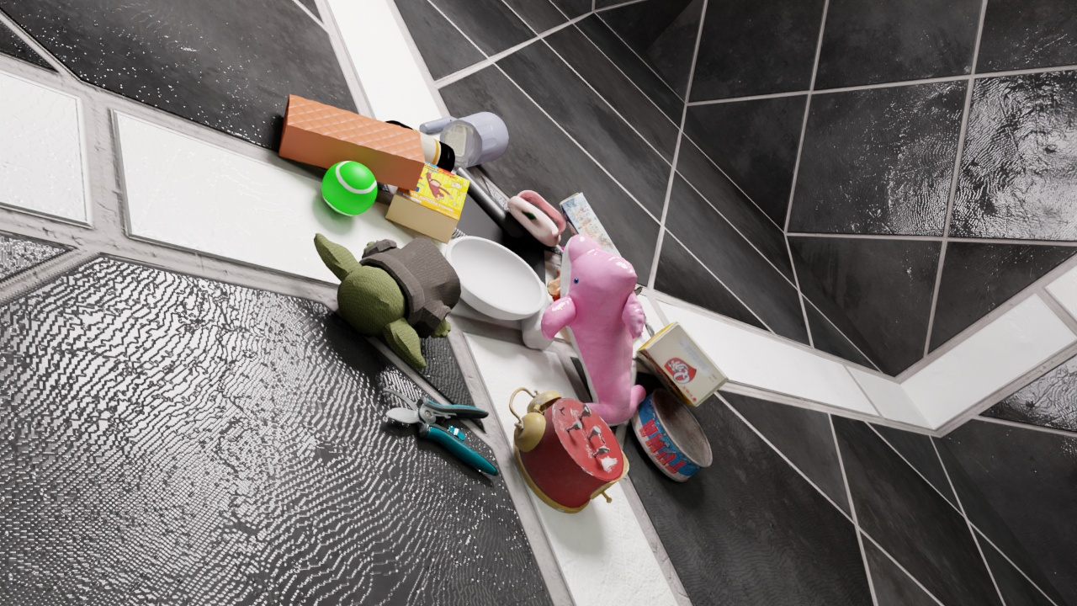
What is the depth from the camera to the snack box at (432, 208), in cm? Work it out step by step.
Edges: (394, 190), (461, 216)
True size parallel to the image plane: about 9.8 cm
Size in pixels = sqrt((461 - 394)^2 + (216 - 190)^2) = 72 px
Focal length: about 770 px
Depth = focal length * true size / size in pixels = 770 * 9.8 / 72 = 104.8 cm
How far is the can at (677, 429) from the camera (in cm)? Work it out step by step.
Edges: (647, 395), (698, 472)
True size parallel to the image plane: about 13.3 cm
Size in pixels = sqrt((698 - 647)^2 + (472 - 395)^2) = 92 px
Depth = focal length * true size / size in pixels = 770 * 13.3 / 92 = 111.3 cm
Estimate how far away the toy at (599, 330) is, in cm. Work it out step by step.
Edges: (593, 240), (593, 411)
True size parallel to the image plane: about 22.8 cm
Size in pixels = 411 - 240 = 171 px
Depth = focal length * true size / size in pixels = 770 * 22.8 / 171 = 102.7 cm
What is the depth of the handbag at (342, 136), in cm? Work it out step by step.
Edges: (282, 124), (424, 162)
True size parallel to the image plane: about 19.0 cm
Size in pixels = sqrt((424 - 282)^2 + (162 - 124)^2) = 147 px
Depth = focal length * true size / size in pixels = 770 * 19.0 / 147 = 99.5 cm
